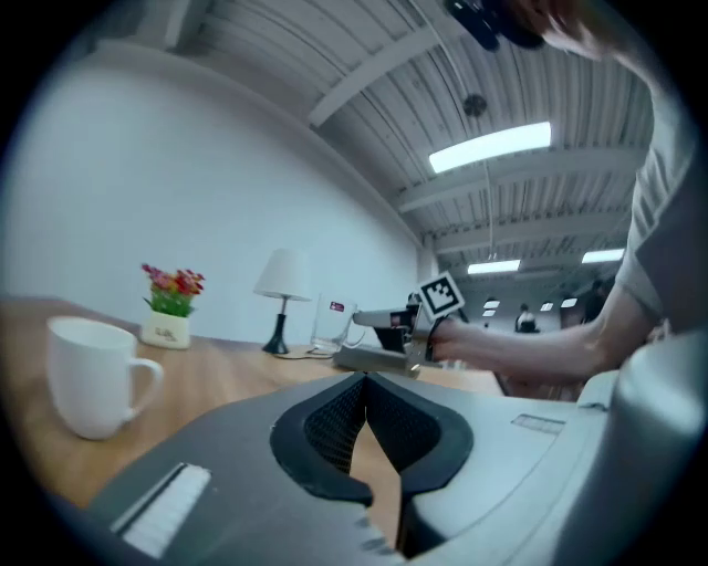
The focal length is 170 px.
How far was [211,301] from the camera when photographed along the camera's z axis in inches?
32.17

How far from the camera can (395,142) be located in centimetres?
163.8

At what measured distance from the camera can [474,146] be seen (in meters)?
1.055

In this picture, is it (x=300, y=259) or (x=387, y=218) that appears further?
(x=387, y=218)

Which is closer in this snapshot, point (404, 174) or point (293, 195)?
point (293, 195)

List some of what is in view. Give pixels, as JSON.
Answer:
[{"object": "glass cup", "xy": [330, 325]}, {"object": "mug", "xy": [95, 374]}]

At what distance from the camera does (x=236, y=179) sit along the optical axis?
0.910 metres

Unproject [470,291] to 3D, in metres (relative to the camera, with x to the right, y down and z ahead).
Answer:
(3.024, 0.197, 3.944)

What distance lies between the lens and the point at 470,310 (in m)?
3.844

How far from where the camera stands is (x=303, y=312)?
127.2 cm

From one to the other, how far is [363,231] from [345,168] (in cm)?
78.0

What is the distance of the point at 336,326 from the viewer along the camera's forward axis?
289 millimetres

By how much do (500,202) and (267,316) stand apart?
3.548 m

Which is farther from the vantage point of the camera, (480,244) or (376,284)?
(480,244)

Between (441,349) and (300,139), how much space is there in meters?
1.977

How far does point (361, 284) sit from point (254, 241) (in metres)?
1.119

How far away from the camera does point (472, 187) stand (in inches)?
67.21

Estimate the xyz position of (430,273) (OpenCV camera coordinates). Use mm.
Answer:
(1352, -189, 2902)
